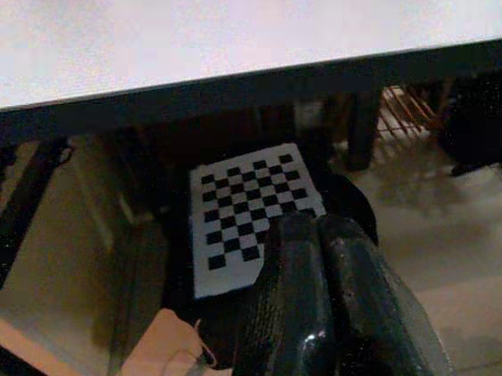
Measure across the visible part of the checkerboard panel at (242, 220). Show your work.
Actual span ≈ 28.3 cm
Endpoints: (190, 235), (322, 199)
Span in pixels = √((322 − 190)² + (235 − 199)²) = 137 px
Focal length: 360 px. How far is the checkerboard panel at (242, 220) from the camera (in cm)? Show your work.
Depth = focal length × actual span ÷ span in pixels = 360 × 28.3 ÷ 137 = 74.4 cm
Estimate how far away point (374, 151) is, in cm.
123.7
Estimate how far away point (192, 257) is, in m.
0.70
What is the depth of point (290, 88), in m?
0.16
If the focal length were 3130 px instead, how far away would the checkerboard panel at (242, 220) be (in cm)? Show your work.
Depth = focal length × actual span ÷ span in pixels = 3130 × 28.3 ÷ 137 = 646.6 cm
